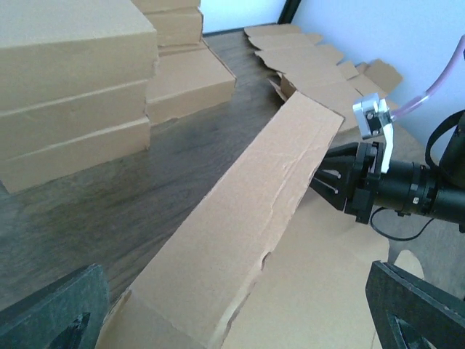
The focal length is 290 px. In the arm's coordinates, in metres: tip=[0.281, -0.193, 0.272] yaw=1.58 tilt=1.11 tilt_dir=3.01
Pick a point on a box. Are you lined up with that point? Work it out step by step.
Box: at (192, 81)
Going straight down, the gripper lands at: (199, 323)
Error right in the picture ≈ -0.018 m
Error up in the picture ≈ 0.383 m
Picture right, in the arm's axes = (cos(yaw), sin(yaw)) = (cos(1.58), sin(1.58)) = (-0.009, 1.000)
Picture up, in the arm's axes = (-sin(yaw), cos(yaw)) = (-1.000, -0.009)
Move = error right · picture right + error up · picture up = -0.018 · (-0.009, 1.000) + 0.383 · (-1.000, -0.009) = (-0.383, -0.021) m
Target = tip + move = (0.281, -0.193) + (-0.383, -0.021) = (-0.102, -0.214) m
Distance to move = √((-0.383)² + (-0.021)²) = 0.384 m
Lined up (within 0.02 m)? 0.384 ≥ 0.02, so no
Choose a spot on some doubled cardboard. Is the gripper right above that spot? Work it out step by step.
Doubled cardboard: at (36, 127)
Going straight down, the gripper lands at: (199, 323)
Error right in the picture ≈ -0.170 m
Error up in the picture ≈ 0.188 m
Picture right, in the arm's axes = (cos(yaw), sin(yaw)) = (cos(1.58), sin(1.58)) = (-0.009, 1.000)
Picture up, in the arm's axes = (-sin(yaw), cos(yaw)) = (-1.000, -0.009)
Move = error right · picture right + error up · picture up = -0.170 · (-0.009, 1.000) + 0.188 · (-1.000, -0.009) = (-0.186, -0.172) m
Target = tip + move = (0.281, -0.193) + (-0.186, -0.172) = (0.095, -0.365) m
Distance to move = √((-0.186)² + (-0.172)²) = 0.253 m
Lined up (within 0.02 m)? 0.253 ≥ 0.02, so no
